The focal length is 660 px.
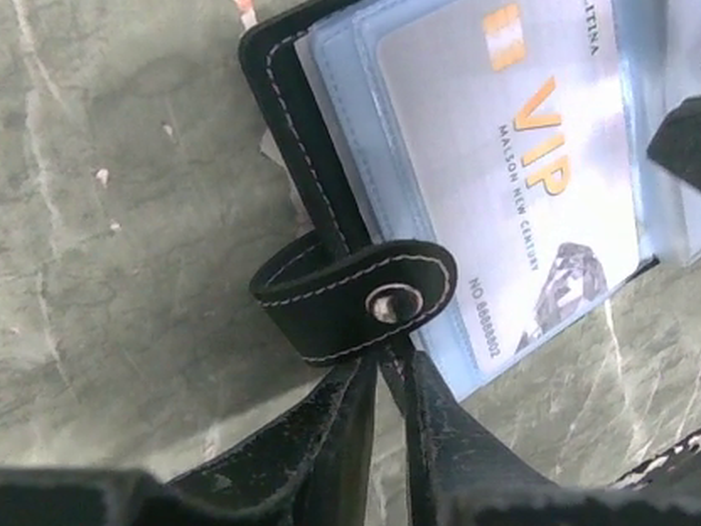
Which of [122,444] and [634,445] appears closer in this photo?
[122,444]

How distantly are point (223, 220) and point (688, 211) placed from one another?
0.120 m

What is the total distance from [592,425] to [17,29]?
18.8 centimetres

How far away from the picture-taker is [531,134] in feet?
0.457

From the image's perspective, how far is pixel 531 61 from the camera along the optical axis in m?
0.132

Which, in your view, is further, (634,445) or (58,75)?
(634,445)

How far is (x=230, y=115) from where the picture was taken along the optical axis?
0.121 meters

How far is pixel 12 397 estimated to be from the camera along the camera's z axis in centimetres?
12.6

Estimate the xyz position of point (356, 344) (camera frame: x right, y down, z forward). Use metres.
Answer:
(0.001, 0.016, 0.126)

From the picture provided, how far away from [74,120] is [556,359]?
13.9cm

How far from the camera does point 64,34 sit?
0.106m

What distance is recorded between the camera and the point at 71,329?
0.125m

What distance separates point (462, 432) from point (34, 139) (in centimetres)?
8.1

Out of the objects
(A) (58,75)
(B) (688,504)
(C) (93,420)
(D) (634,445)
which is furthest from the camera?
(D) (634,445)

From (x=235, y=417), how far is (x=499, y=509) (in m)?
0.122

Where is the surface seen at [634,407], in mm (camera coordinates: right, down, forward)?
(96, 49, 214)

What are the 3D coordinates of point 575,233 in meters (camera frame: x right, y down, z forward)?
(0.055, -0.007, 0.157)

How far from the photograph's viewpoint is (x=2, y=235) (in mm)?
114

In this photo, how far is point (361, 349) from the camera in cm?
12.8

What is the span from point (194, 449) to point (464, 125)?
90 mm

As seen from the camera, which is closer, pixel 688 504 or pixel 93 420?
pixel 688 504

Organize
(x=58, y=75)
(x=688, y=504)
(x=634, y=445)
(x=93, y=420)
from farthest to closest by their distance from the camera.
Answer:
1. (x=634, y=445)
2. (x=93, y=420)
3. (x=58, y=75)
4. (x=688, y=504)

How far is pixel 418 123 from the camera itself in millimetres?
127
